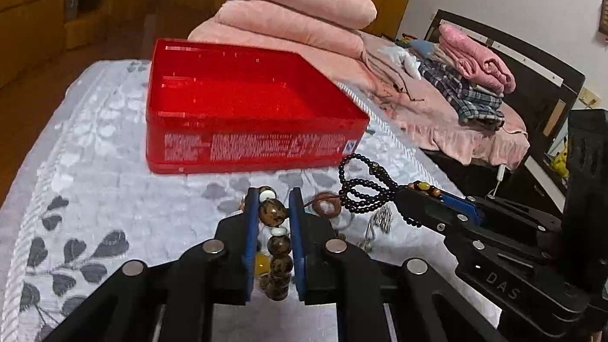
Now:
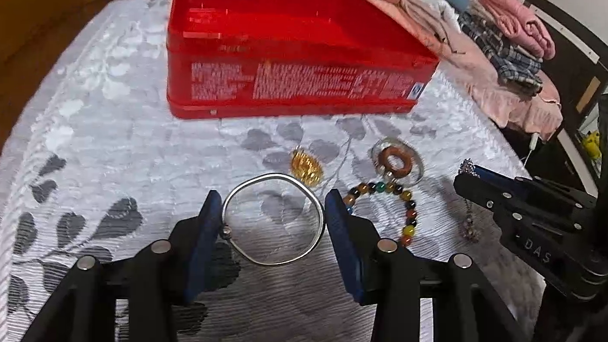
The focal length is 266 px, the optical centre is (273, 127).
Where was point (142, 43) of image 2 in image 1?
[125, 107]
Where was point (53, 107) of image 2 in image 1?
[54, 157]
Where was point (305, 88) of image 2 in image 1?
[251, 151]
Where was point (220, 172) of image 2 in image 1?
[185, 214]
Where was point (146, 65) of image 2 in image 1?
[129, 128]
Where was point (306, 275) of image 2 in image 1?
hidden
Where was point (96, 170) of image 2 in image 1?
[93, 208]
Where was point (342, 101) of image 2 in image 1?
[283, 159]
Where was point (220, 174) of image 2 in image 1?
[185, 215]
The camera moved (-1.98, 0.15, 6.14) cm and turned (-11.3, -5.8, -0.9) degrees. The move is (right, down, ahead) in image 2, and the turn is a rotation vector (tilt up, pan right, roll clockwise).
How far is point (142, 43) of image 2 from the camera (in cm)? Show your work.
In image 1: (125, 107)
Lens distortion: too large to triangulate
Depth ≈ 25.4 cm
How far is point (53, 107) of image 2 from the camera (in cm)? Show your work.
In image 1: (54, 157)
Lens distortion: too large to triangulate
Depth ≈ 16.4 cm
